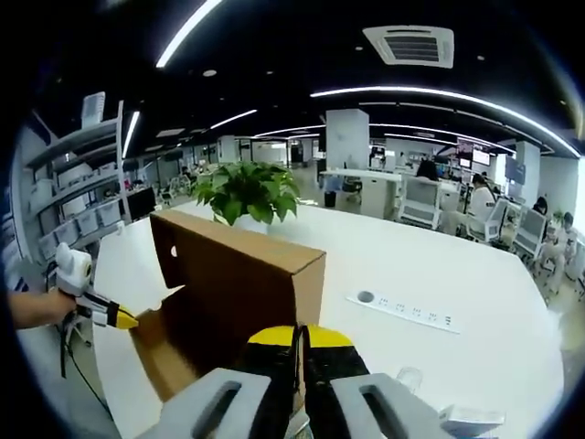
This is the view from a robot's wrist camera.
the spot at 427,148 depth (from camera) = 462 cm.
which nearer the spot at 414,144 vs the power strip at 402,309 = The power strip at 402,309.
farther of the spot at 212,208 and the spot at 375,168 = The spot at 375,168.
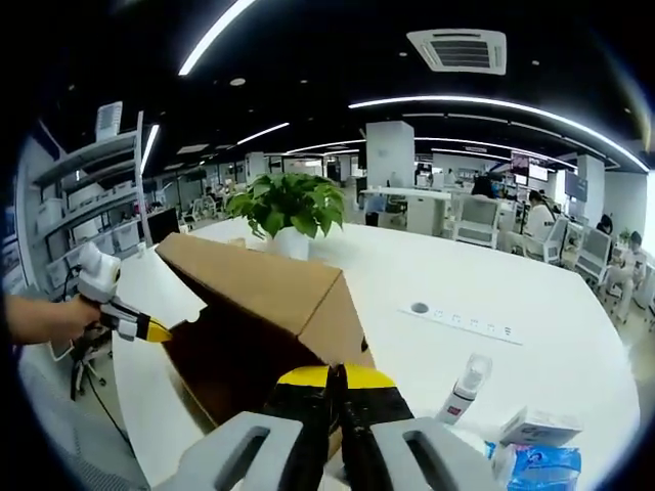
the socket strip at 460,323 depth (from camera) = 38 cm.
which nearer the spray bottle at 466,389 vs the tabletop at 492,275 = The spray bottle.
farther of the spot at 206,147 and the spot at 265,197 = The spot at 206,147.
